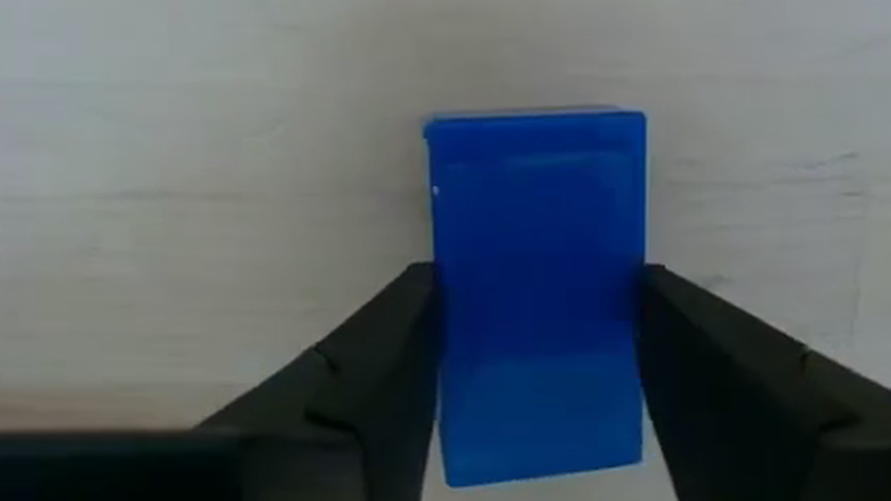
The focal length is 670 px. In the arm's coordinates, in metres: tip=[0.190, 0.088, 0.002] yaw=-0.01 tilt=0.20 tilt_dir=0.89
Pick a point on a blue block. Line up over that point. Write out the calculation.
Blue block: pixel (537, 288)
Going straight down, the gripper lands at: (533, 288)
Gap right in the picture: about 0.000 m
Gap up in the picture: about 0.002 m
Picture right, in the arm's axes = (cos(yaw), sin(yaw)) = (cos(-0.01), sin(-0.01)) = (1.000, -0.010)
Picture up, in the arm's axes = (-sin(yaw), cos(yaw)) = (0.010, 1.000)
Move = gap right * picture right + gap up * picture up = 0.000 * (1.000, -0.010) + 0.002 * (0.010, 1.000) = (0.000, 0.002) m
Target = tip + move = (0.190, 0.088) + (0.000, 0.002) = (0.190, 0.090) m
Length of the move = sqrt(0.000^2 + 0.002^2) = 0.002 m
Lined up to begin with (within 0.02 m)? 0.002 < 0.02, so yes
